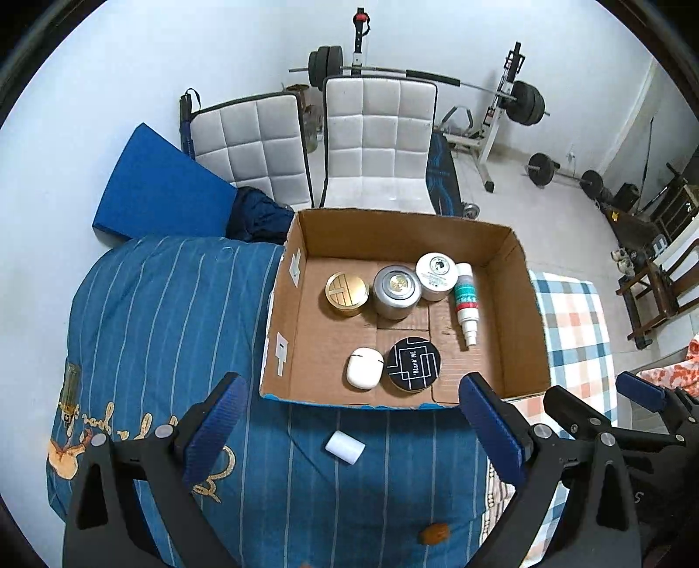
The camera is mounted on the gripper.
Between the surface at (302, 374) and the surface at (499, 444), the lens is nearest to the surface at (499, 444).
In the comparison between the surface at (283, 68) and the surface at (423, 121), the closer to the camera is the surface at (423, 121).
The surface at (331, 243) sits 41.8 centimetres from the camera.
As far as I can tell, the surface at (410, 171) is 98.3 centimetres from the camera.
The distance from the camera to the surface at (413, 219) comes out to 36.8 centimetres.
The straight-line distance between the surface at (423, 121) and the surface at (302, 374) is 91.8 centimetres.
